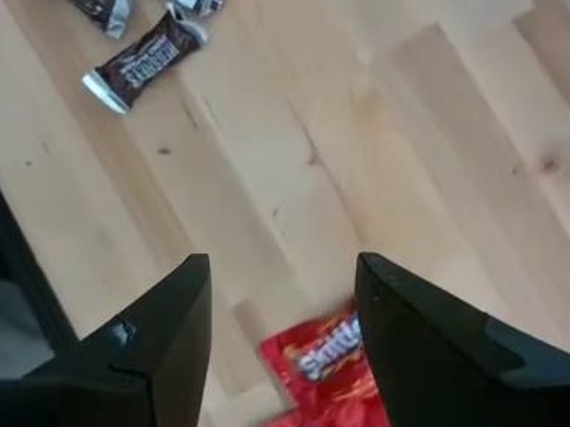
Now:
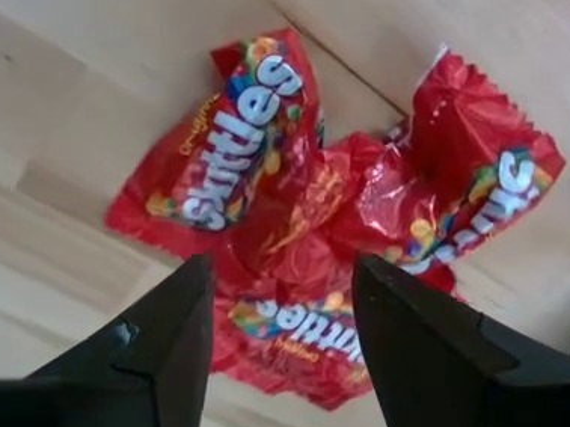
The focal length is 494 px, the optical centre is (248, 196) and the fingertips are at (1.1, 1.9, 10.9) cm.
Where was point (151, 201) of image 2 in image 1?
[287, 348]
